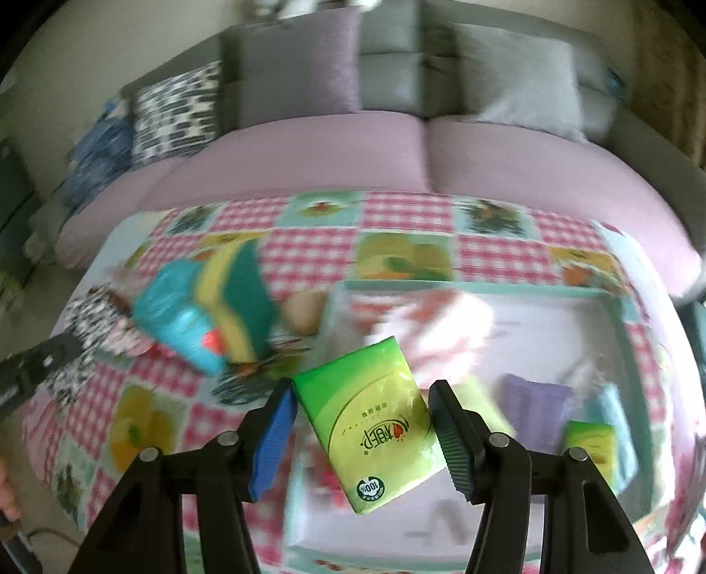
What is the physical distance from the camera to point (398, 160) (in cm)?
51.8

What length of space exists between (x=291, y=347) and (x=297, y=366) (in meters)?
0.02

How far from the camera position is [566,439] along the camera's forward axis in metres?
0.14

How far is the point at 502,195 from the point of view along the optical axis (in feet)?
1.34

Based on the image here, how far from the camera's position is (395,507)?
0.508 feet

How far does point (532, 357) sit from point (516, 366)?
0.79 inches

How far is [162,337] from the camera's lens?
0.602ft

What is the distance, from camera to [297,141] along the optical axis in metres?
0.62

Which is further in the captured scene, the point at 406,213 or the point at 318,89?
the point at 318,89

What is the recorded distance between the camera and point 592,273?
265 mm

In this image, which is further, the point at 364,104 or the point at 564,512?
the point at 364,104

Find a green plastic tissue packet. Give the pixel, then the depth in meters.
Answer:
[368,418], 0.098 meters

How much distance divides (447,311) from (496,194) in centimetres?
31.8

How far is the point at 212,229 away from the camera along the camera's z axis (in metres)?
0.41

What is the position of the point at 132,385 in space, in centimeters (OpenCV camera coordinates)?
(-26.1, 10.8, 24.4)

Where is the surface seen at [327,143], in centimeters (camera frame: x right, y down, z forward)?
(-6.0, -32.5, 58.4)

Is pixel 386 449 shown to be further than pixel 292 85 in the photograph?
No
